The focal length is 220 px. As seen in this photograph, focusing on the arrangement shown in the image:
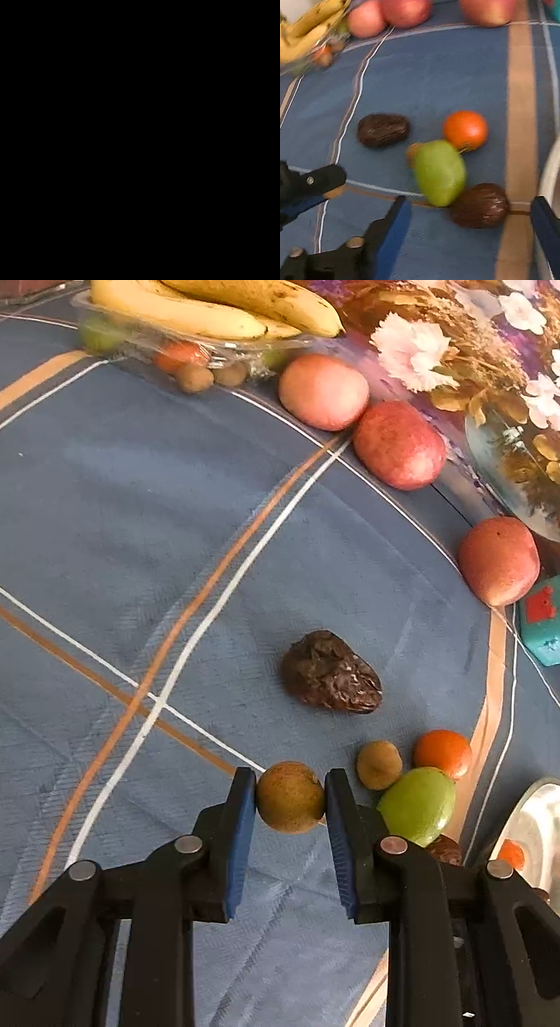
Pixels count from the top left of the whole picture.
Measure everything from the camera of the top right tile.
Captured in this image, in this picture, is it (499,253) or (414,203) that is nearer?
(499,253)

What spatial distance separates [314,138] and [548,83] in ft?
0.98

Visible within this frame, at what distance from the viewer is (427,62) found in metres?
0.25

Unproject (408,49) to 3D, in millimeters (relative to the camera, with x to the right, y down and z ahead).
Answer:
(-21, -123, 277)

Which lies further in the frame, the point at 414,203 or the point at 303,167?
the point at 303,167

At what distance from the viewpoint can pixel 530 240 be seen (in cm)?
13.4

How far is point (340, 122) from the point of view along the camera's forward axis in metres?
0.27

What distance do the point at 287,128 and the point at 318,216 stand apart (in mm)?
190

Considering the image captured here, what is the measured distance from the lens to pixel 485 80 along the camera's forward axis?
8.00 inches

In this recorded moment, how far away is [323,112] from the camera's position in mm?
299

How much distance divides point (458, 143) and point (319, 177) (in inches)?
4.28

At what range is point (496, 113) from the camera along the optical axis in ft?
0.61

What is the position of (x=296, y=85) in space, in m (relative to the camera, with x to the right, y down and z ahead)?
(-0.265, -0.111, 0.390)

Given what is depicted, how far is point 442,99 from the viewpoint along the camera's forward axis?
0.708ft

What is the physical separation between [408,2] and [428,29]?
5.2cm

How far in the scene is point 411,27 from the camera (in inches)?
11.86

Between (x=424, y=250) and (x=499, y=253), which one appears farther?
(x=424, y=250)
